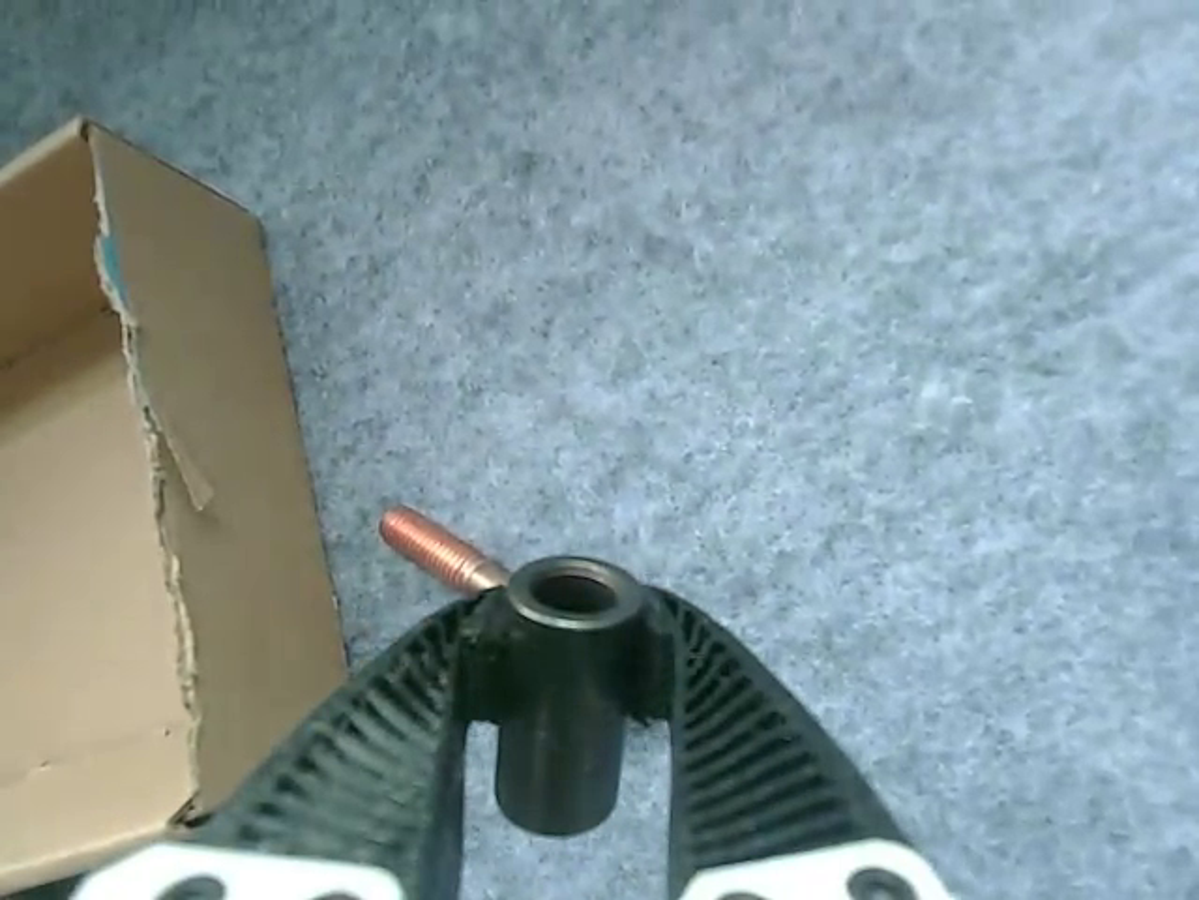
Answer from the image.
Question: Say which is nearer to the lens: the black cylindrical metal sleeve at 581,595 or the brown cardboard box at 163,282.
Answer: The black cylindrical metal sleeve.

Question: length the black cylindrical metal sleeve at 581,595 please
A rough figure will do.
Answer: Approximately 39 millimetres.

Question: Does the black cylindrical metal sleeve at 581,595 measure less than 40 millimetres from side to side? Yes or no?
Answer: Yes.

